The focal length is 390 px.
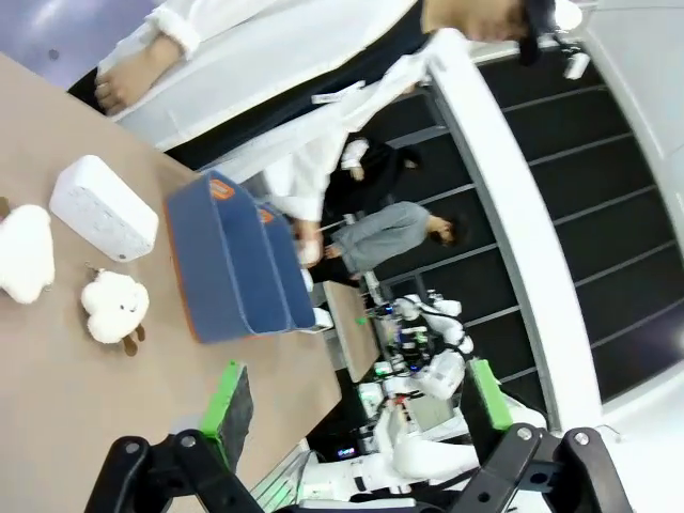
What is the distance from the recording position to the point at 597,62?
3671 mm

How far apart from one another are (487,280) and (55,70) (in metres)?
3.903

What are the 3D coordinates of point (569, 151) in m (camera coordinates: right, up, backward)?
(2.526, 1.234, -3.675)

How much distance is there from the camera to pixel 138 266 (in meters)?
0.476

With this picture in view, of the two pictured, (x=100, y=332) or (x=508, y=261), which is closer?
(x=100, y=332)

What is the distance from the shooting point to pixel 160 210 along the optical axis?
0.577 meters

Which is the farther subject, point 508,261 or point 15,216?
point 508,261

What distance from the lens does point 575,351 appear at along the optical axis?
3419mm

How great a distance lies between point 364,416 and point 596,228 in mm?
3239

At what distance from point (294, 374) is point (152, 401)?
0.503 m

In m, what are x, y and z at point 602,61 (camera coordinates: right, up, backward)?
(3.238, 2.496, -3.570)

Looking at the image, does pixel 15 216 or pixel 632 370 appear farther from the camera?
pixel 632 370

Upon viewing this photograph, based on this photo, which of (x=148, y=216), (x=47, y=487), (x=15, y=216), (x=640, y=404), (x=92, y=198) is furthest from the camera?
(x=640, y=404)

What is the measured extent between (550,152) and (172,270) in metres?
4.242

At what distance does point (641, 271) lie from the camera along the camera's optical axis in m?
3.396

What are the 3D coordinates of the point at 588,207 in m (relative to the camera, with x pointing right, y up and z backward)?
(2.665, 0.589, -3.577)

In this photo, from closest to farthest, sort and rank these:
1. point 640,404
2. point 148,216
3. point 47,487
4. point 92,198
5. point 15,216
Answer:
point 47,487
point 15,216
point 92,198
point 148,216
point 640,404

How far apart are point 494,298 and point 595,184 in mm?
1770

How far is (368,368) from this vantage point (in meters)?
2.236

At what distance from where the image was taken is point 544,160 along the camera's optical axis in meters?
3.719

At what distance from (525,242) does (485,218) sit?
0.478 m

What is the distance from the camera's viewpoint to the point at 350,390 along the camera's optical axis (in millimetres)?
2147

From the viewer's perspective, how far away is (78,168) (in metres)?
0.330
